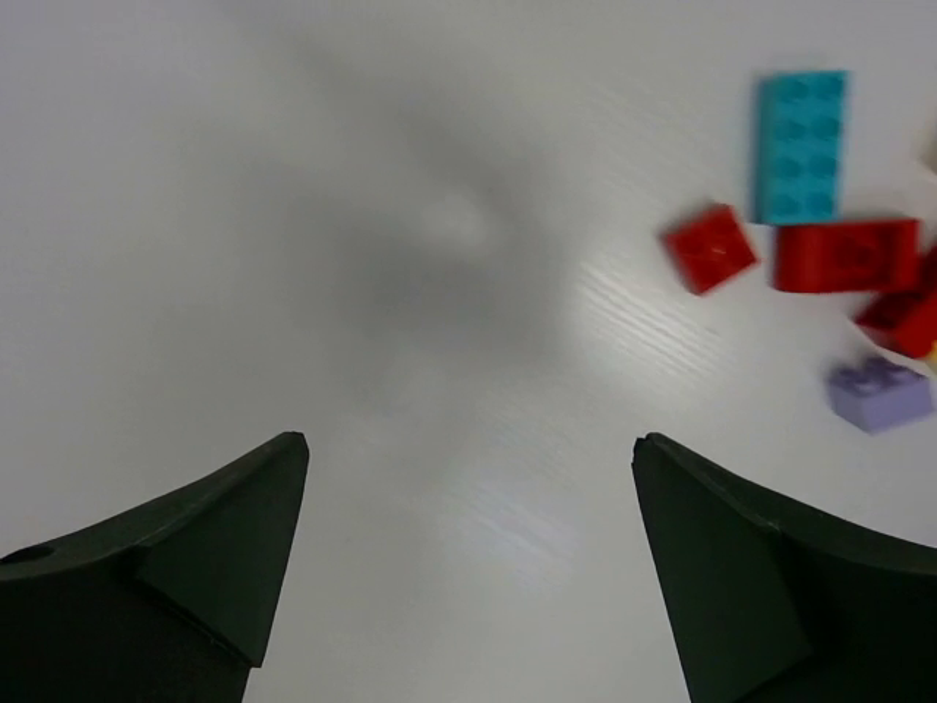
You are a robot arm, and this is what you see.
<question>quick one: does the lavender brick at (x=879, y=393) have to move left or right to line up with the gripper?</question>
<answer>left</answer>
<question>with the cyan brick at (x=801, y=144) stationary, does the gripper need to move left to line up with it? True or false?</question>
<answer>false</answer>
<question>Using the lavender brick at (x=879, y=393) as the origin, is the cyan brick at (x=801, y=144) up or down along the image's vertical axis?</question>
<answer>up</answer>
